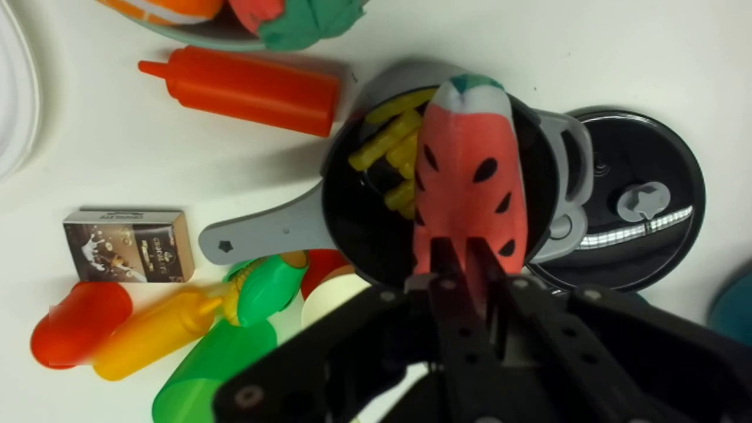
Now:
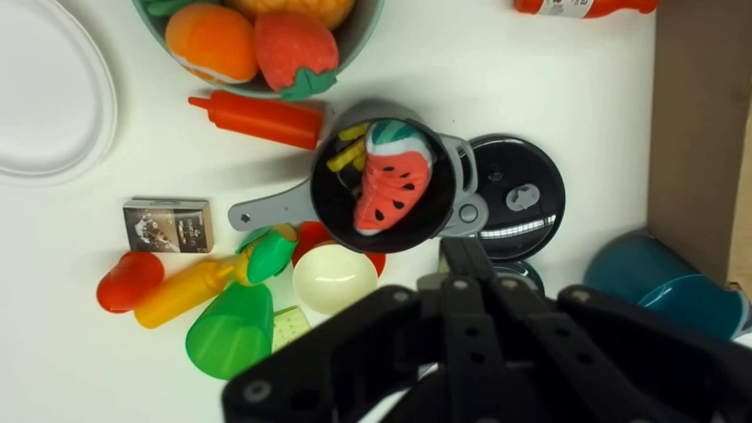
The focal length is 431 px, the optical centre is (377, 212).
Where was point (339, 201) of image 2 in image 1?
[367, 214]
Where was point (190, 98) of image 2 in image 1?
[140, 64]
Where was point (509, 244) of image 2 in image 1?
[620, 270]
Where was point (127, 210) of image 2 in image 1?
[69, 227]
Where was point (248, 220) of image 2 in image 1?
[229, 249]
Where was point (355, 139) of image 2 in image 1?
[387, 122]
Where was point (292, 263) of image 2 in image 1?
[302, 295]
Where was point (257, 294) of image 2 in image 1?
[255, 335]
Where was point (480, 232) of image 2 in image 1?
[574, 253]
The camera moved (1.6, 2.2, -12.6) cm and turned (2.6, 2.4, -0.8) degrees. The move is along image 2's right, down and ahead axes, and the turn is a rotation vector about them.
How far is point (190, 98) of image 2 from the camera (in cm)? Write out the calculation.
In image 1: (140, 64)
Lens distortion: small
Corrected for the turn = (140, 64) rotated by (-2.6, -2.4, 0.8) degrees = (122, 79)
Disparity in x = 122 - 190 = -68 px
Pixels from centre = 122 - 377 = -255 px
Depth = (focal length * move right - pixels from centre * move ahead) / disparity = (431 * 1.6 - (-255) * (-12.6)) / (-68) = (689.6 - 3213) / (-68) = -2523.4 / (-68) = 37.1 cm
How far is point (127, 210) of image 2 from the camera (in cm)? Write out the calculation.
In image 1: (69, 227)
Lens distortion: small
Corrected for the turn = (69, 227) rotated by (-2.6, -2.4, 0.8) degrees = (40, 243)
Disparity in x = 40 - 127 = -87 px
Pixels from centre = 40 - 377 = -337 px
Depth = (focal length * move right - pixels from centre * move ahead) / disparity = (431 * 1.6 - (-337) * (-12.6)) / (-87) = (689.6 - 4246.2) / (-87) = -3556.6 / (-87) = 40.9 cm
